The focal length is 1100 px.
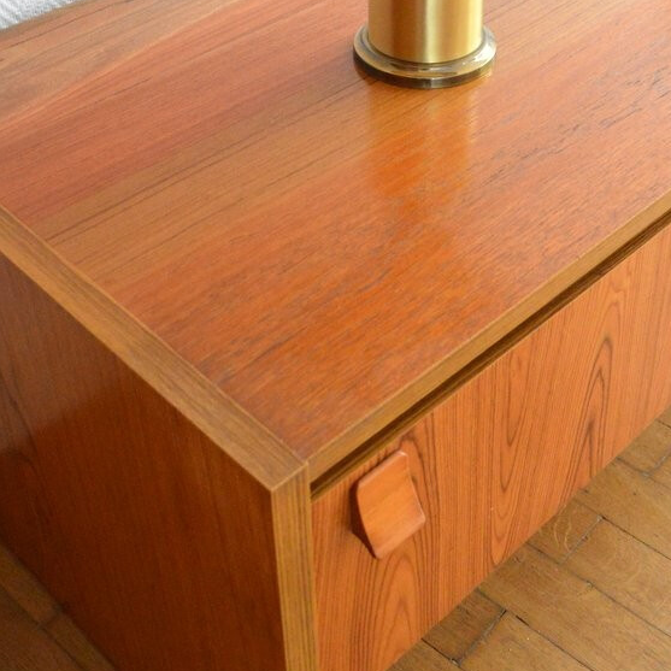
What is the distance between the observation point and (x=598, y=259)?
75 cm

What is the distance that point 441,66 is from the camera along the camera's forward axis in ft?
2.88

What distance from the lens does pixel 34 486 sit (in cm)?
94

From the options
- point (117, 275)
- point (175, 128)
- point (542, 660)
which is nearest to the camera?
point (117, 275)

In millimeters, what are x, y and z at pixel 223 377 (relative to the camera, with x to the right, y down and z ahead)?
(-65, 24, 642)

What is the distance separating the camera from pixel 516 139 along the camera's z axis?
0.82m

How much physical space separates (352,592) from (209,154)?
33 cm

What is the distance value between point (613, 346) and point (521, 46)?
0.27 m

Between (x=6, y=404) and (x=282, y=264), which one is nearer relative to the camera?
(x=282, y=264)

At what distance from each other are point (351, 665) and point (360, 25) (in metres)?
0.53

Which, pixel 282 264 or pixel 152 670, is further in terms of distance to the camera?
pixel 152 670

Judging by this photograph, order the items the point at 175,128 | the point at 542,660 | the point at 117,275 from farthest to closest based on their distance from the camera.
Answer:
the point at 542,660 → the point at 175,128 → the point at 117,275

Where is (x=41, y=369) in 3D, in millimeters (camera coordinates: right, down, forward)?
(-206, 24, 784)

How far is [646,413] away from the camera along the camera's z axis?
39.5 inches

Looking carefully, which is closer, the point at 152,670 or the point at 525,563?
the point at 152,670

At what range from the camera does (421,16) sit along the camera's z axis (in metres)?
0.84

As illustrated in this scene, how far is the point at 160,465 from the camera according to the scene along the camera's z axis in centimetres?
69

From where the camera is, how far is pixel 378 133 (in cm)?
83

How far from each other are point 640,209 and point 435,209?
142 millimetres

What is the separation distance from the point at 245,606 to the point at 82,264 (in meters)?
0.24

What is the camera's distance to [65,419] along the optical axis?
79cm

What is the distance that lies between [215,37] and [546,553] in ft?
1.95

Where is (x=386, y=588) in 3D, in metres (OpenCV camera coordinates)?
(0.04, 0.18, 0.78)
